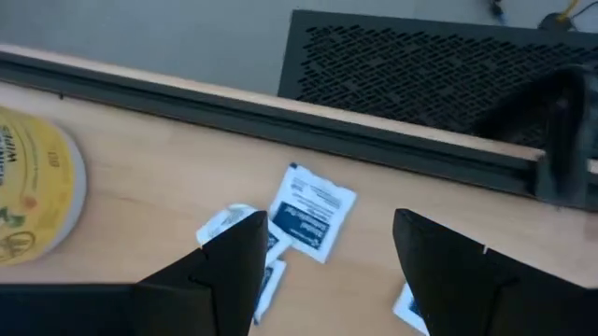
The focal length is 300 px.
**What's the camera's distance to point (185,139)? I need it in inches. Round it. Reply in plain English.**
From where the picture was taken, point (185,139) is about 8 inches away.

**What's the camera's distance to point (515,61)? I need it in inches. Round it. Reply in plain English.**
From where the picture was taken, point (515,61) is about 18 inches away.

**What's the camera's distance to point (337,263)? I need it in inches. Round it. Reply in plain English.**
From where the picture was taken, point (337,263) is about 7 inches away.

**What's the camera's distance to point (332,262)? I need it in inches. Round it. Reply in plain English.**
From where the picture was taken, point (332,262) is about 7 inches away.

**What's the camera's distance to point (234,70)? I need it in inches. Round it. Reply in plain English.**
From where the picture was taken, point (234,70) is about 33 inches away.

